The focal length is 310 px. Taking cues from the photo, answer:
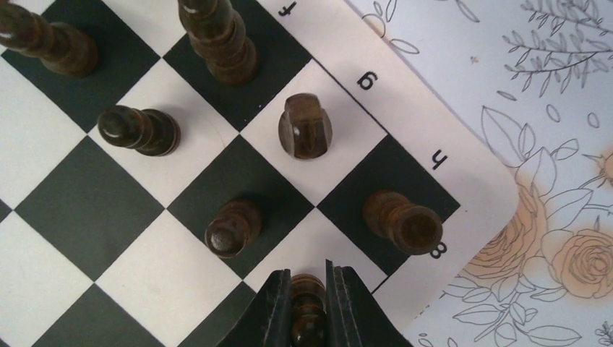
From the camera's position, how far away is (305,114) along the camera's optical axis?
0.240 ft

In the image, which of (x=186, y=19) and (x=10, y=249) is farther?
(x=10, y=249)

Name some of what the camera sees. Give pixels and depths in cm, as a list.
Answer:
- knight (305, 127): 7.3 cm
- corner rook (403, 221): 8.1 cm
- board (87, 210): 10.8 cm
- dark pawn (307, 307): 8.6 cm

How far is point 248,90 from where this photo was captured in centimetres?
10.8

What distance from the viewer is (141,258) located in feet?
0.359

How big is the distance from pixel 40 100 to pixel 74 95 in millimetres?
11

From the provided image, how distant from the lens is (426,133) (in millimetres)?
111

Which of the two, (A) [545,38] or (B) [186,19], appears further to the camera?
(A) [545,38]

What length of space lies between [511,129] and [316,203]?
0.252 feet

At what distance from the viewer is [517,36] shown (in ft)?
0.367

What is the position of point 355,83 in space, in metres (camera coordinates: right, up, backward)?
(0.017, 0.033, -0.109)

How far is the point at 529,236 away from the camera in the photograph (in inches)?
4.56

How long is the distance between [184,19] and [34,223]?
0.093 m

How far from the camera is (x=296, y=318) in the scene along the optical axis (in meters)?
0.082

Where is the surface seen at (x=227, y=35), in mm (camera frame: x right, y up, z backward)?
(-20, 35, -77)

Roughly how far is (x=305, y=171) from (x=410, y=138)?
0.129 ft

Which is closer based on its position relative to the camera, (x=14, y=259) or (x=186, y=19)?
(x=186, y=19)

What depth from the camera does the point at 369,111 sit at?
11.0 centimetres
